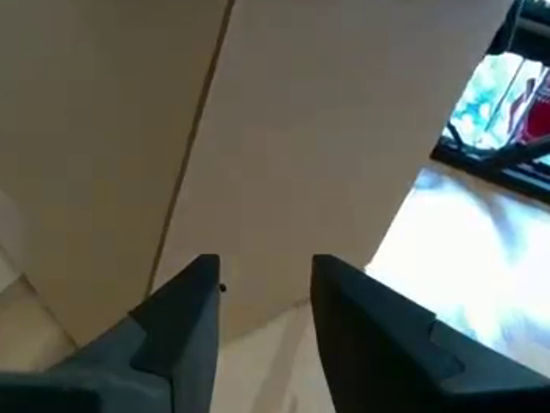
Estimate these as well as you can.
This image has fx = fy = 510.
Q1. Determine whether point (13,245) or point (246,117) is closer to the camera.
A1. Point (246,117)

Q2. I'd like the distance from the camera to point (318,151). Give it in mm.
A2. 243 mm

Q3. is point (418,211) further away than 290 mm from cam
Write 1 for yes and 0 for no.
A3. 1

